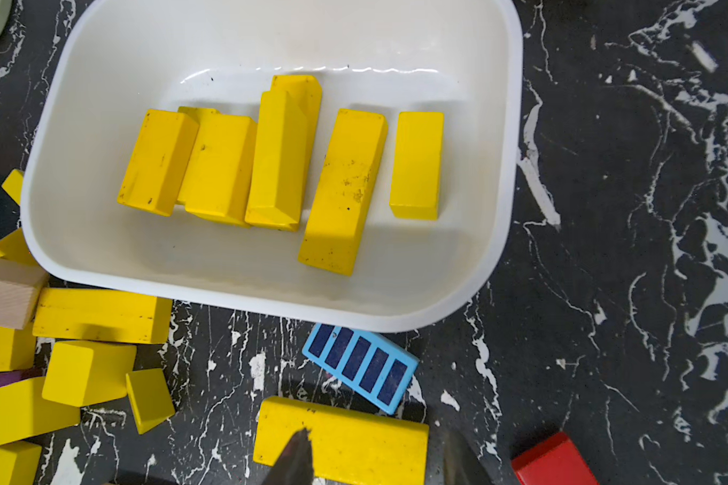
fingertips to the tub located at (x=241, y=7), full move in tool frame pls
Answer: 3 inches to the left, 4 inches up, 7 inches forward
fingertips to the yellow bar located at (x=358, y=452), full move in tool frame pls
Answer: 0 inches to the left, 3 inches down, 2 inches forward
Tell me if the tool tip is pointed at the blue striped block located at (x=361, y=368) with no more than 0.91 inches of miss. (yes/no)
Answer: no
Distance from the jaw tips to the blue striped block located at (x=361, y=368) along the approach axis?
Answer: 3 inches
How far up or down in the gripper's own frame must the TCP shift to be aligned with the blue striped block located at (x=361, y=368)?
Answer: 2 inches down
